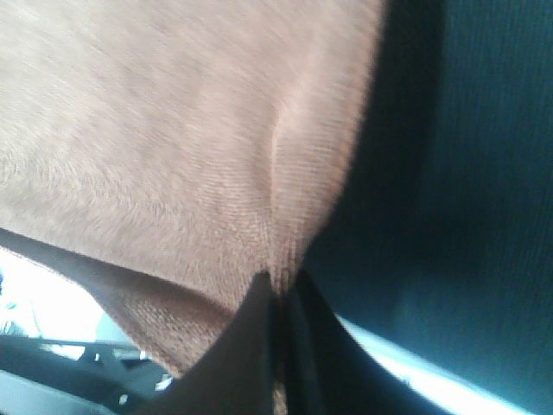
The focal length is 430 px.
**Along the viewing direction, how far away is the spot at (395,152)? Use a full sentence.**
Relative to the camera, the spot at (395,152) sits at a depth of 134 mm.

**How far away does the spot at (410,204) sit from the point where this was shot? Use a full sentence.**
Seen from the camera, the spot at (410,204) lies at a depth of 137 mm.

**Going by depth from the camera, is the spot at (487,126) the nearer one relative to the spot at (316,354)?**
no

